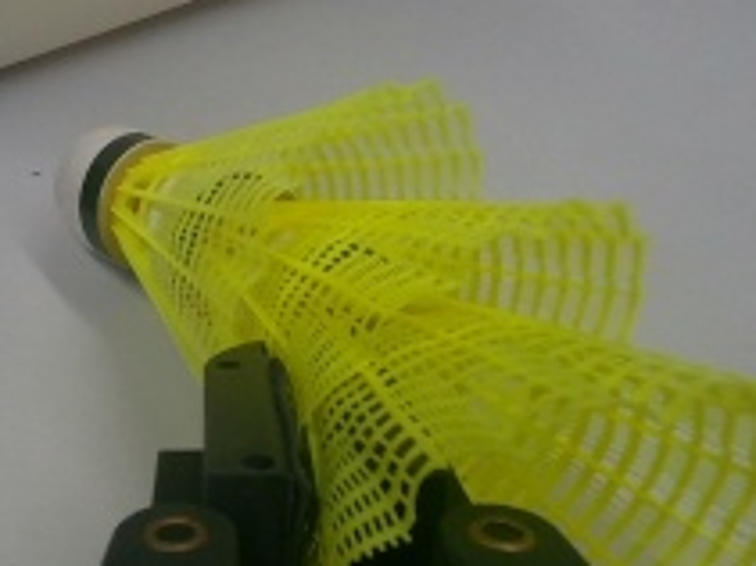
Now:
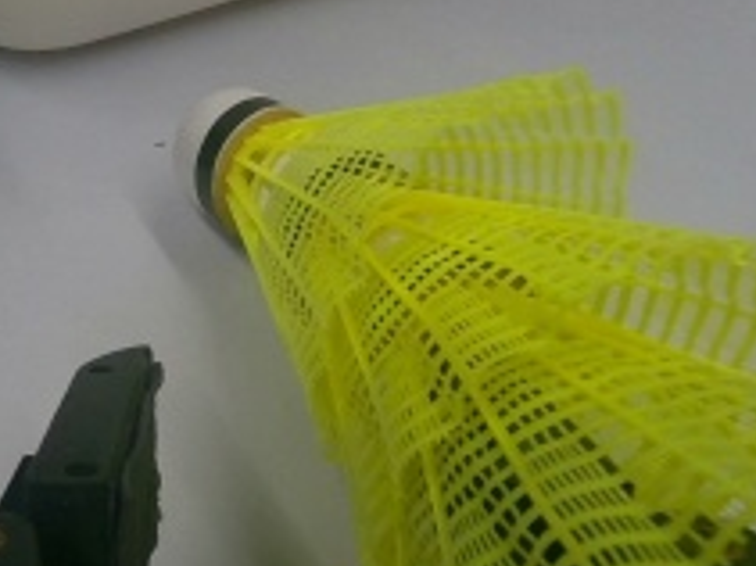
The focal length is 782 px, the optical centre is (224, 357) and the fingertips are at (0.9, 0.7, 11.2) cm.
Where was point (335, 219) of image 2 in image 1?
[228, 226]
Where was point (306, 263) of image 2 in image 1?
[204, 266]
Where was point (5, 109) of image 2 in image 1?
out of view
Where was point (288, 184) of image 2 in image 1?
[179, 200]
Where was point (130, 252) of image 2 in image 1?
[19, 285]
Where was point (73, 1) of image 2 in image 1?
out of view
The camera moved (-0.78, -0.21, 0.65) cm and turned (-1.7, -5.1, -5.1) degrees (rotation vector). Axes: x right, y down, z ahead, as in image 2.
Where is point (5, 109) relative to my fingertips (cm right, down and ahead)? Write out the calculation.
Same point in image 1: out of view, so can't triangulate
Depth by eye: about 19.3 cm
Right of the camera = (x - centre x) * depth / focal length = (5 - 224) * 19.3 / 782 = -5.4 cm
Down from the camera = (y - centre y) * depth / focal length = (109 - 357) * 19.3 / 782 = -6.1 cm
Offset = (right, down, depth) - fingertips = (-5.4, -6.1, 19.3) - (0.9, 0.7, 11.2) = (-6.3, -6.8, 8.1) cm
Between the fingers? no
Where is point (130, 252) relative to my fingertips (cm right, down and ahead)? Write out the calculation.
Same point in image 1: (19, 285)
Lens distortion: small
Corrected for the turn = (19, 285) rotated by (1.7, 5.1, 5.1) degrees = (99, 248)
Shift in x = 99 - 130 = -31 px
Pixels from centre = 99 - 224 = -125 px
Depth = (focal length * move right - pixels from centre * move ahead) / shift = (782 * (-0.78) - (-125) * 0.65) / (-31) = (-609.96 - (-81.25)) / (-31) = -528.71 / (-31) = 17.1 cm
Right of the camera = (x - centre x) * depth / focal length = (130 - 224) * 17.1 / 782 = -2.1 cm
Down from the camera = (y - centre y) * depth / focal length = (252 - 357) * 17.1 / 782 = -2.3 cm
Offset = (right, down, depth) - fingertips = (-2.1, -2.3, 17.1) - (0.9, 0.7, 11.2) = (-3.0, -3.0, 5.9) cm
Between the fingers? no
